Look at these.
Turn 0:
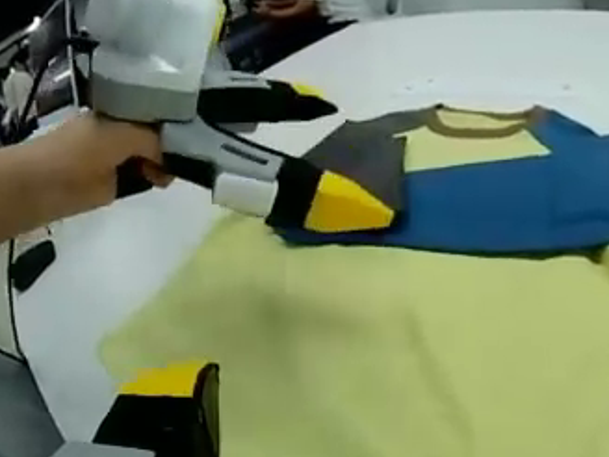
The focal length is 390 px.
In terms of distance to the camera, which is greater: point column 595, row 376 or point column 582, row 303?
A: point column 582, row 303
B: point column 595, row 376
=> A
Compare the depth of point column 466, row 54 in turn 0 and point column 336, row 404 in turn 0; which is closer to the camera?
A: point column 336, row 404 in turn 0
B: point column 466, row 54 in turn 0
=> A
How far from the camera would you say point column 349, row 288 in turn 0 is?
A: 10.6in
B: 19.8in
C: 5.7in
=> A
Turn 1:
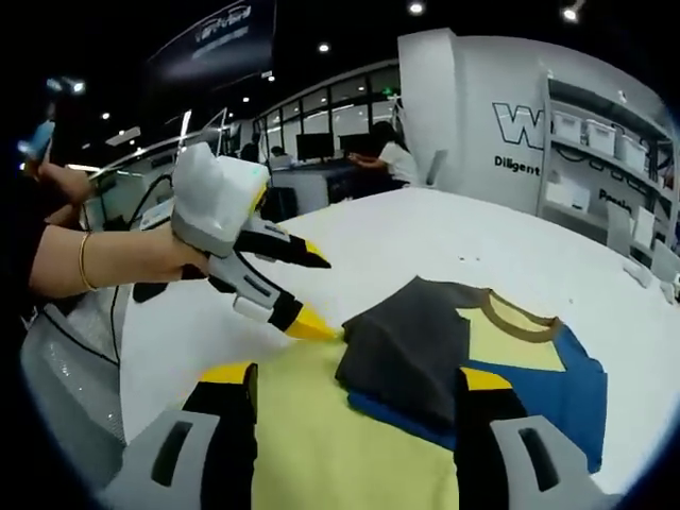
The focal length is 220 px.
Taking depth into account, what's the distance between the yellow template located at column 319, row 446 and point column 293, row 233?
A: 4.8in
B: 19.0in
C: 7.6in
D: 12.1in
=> B
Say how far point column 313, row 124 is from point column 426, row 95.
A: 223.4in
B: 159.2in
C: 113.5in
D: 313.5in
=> C
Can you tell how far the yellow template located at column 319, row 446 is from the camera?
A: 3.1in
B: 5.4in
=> B
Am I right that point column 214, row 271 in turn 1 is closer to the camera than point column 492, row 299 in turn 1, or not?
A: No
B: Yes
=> B
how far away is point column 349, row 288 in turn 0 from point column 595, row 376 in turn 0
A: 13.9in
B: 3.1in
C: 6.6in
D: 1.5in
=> C
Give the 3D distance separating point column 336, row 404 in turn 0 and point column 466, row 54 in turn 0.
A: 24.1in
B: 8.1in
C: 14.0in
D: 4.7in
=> A
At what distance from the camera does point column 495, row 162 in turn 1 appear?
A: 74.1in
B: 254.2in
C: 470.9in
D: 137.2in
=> A
